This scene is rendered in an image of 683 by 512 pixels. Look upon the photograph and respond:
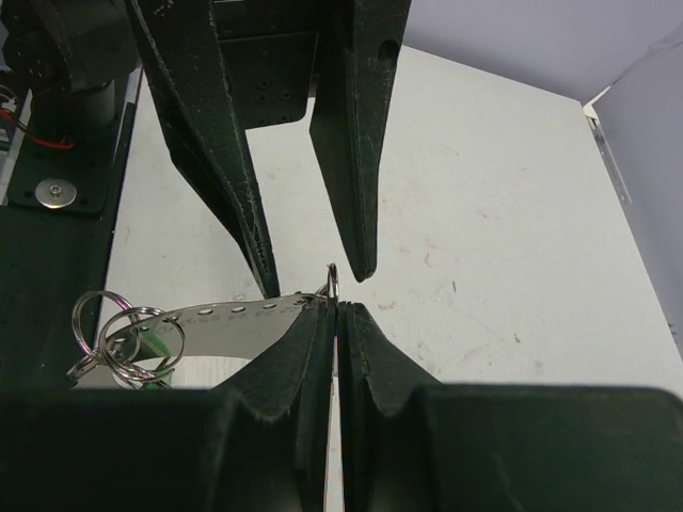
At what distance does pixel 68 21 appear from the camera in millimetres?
305

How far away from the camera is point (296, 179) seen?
1.629 feet

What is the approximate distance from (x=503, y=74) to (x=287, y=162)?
1.596ft

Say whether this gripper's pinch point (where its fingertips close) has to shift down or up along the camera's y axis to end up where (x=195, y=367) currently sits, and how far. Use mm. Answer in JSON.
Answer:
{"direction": "down", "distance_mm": 71}

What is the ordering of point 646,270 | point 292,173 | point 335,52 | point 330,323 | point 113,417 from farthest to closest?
1. point 646,270
2. point 292,173
3. point 335,52
4. point 330,323
5. point 113,417

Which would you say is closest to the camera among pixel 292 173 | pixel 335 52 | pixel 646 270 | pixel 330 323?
pixel 330 323

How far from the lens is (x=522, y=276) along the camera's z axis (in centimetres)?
56.7

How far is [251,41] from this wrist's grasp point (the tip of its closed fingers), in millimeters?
96

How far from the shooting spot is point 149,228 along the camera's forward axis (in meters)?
0.409

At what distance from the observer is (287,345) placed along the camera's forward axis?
0.103 meters

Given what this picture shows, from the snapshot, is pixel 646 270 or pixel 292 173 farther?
pixel 646 270

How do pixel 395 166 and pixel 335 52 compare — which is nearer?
pixel 335 52

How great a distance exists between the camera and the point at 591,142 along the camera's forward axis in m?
0.785

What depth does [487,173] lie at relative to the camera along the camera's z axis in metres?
0.630

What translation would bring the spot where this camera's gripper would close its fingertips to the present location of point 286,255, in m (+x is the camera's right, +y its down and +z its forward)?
(-0.051, -0.019, 0.300)

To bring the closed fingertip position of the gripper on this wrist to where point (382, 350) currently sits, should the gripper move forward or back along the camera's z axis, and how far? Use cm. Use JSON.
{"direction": "back", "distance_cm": 5.0}

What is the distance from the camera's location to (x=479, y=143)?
656mm

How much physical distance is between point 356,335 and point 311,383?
25 millimetres

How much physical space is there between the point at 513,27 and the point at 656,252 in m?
0.412

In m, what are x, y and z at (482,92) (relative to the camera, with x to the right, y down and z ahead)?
(0.221, -0.256, 0.719)

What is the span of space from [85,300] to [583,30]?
30.59 inches

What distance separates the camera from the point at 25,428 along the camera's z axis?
0.032 m

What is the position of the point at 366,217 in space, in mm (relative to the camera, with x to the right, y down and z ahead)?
(9, -14, 163)

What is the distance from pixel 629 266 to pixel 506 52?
385mm

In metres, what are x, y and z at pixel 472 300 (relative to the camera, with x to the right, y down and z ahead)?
(0.146, 0.050, 0.518)

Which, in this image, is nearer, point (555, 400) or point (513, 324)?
point (555, 400)

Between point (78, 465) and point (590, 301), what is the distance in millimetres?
663
